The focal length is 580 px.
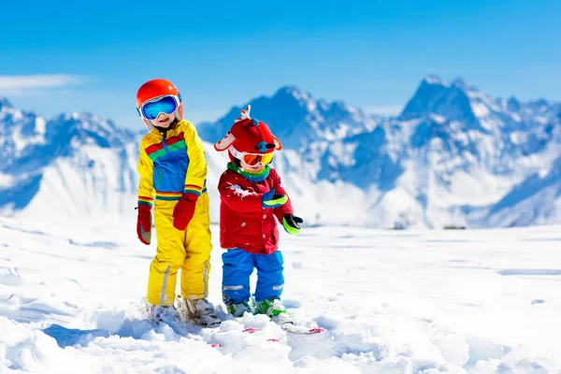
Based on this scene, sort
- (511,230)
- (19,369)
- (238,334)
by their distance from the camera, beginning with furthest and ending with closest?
(511,230) → (238,334) → (19,369)

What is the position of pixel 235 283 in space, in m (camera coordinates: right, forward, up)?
(-0.41, 5.23, -0.88)

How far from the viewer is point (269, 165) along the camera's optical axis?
536cm

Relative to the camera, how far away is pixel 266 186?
527 centimetres

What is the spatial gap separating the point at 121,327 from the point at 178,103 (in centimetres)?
197

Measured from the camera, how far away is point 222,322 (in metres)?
4.95

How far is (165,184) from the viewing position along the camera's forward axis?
4.98m

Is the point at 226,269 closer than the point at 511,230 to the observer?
Yes

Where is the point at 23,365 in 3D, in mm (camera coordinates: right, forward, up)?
(-1585, 3566, -1100)

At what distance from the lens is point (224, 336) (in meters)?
4.46

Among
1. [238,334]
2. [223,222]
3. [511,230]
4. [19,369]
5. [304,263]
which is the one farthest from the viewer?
[511,230]

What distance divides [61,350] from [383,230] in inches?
446

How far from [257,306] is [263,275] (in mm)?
289

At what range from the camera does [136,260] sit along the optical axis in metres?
8.91

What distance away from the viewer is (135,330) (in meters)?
4.60

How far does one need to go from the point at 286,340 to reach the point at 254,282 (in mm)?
2736

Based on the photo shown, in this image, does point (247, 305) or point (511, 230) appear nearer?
point (247, 305)

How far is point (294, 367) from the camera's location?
3.98 metres

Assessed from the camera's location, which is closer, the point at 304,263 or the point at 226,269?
the point at 226,269

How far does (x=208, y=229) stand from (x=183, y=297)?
0.66 meters

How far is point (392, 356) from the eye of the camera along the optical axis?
402 cm

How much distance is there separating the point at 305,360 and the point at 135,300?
8.31ft

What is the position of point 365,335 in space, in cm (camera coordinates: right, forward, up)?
(65, 441, -113)
